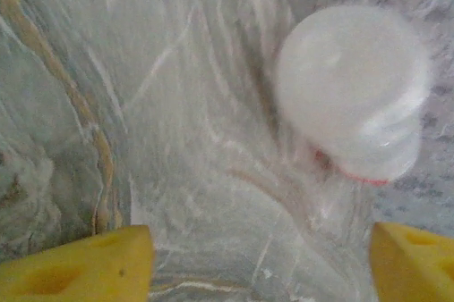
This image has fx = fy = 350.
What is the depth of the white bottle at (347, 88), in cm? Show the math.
Real size ~ 6.3 cm
Opposite edges: (275, 77), (422, 101)
Size in the image = sqrt((422 - 275)**2 + (101 - 77)**2) = 149 px
Depth = focal length * real size / size in the image = 350 * 6.3 / 149 = 14.8 cm
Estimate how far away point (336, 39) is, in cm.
13.5
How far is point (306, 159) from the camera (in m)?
0.199
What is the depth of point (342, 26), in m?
0.131
